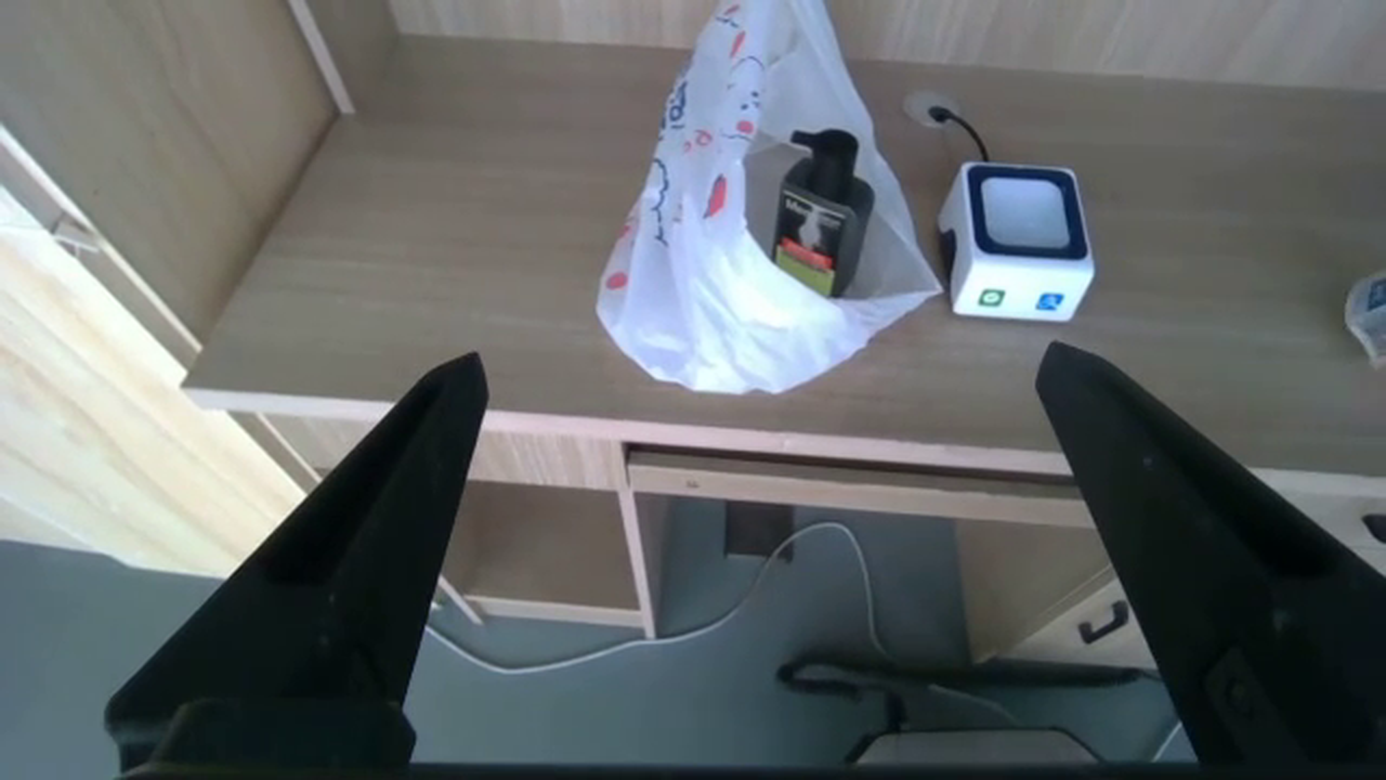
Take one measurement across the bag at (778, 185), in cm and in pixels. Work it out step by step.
Physical span: about 23.5 cm
Endpoints: (611, 255), (873, 146)
Span in pixels = sqrt((873 - 611)^2 + (255 - 146)^2) = 284 px
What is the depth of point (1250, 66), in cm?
75.0
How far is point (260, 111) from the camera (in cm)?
61.0
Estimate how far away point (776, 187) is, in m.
0.64
